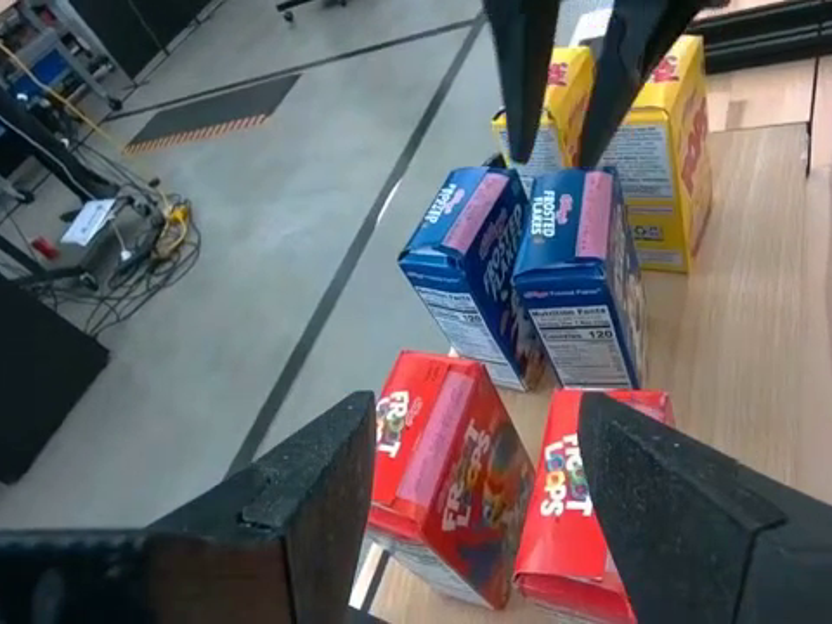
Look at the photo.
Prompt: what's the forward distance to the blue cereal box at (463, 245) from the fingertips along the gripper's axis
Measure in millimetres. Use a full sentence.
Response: Looking down the gripper's axis, the fingertips are behind the blue cereal box at (463, 245) by 173 millimetres.

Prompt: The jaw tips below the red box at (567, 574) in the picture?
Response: No.

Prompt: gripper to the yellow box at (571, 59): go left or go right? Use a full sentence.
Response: Relative to my fingers, the yellow box at (571, 59) is on my right.

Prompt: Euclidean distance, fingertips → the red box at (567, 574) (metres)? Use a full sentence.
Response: The red box at (567, 574) is located 0.083 metres from the end effector's fingertips.

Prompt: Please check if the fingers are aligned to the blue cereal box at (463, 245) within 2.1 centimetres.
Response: Yes.

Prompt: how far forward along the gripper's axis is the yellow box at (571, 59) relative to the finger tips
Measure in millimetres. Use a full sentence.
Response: Looking down the gripper's axis, the fingertips are behind the yellow box at (571, 59) by 271 millimetres.

